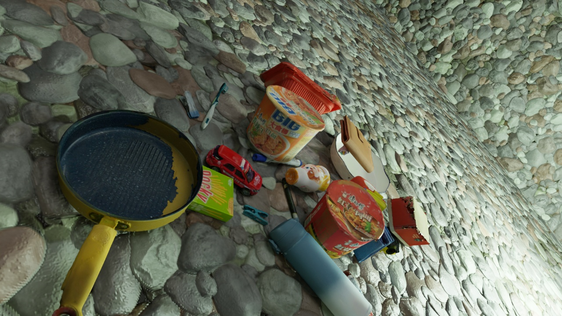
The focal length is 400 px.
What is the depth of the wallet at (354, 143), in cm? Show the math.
Edge pixels: (340, 122), (374, 167)
Actual size ≈ 14.8 cm
Size in pixels = √((374 - 340)² + (167 - 122)²) = 56 px
Distance from the camera = focal length · actual size / size in pixels = 400 · 14.8 / 56 = 105.7 cm
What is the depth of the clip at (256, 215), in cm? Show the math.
Edge pixels: (243, 209), (267, 221)
Actual size ≈ 5.1 cm
Size in pixels = √((267 - 243)² + (221 - 209)²) = 27 px
Distance from the camera = focal length · actual size / size in pixels = 400 · 5.1 / 27 = 75.6 cm
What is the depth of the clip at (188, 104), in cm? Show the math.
Edge pixels: (184, 91), (198, 117)
Actual size ≈ 5.9 cm
Size in pixels = √((198 - 184)² + (117 - 91)²) = 30 px
Distance from the camera = focal length · actual size / size in pixels = 400 · 5.9 / 30 = 78.7 cm
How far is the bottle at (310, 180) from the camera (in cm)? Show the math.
Edge pixels: (284, 178), (330, 178)
Actual size ≈ 10.0 cm
Size in pixels = 330 - 284 = 46 px
Distance from the camera = focal length · actual size / size in pixels = 400 · 10.0 / 46 = 87.0 cm
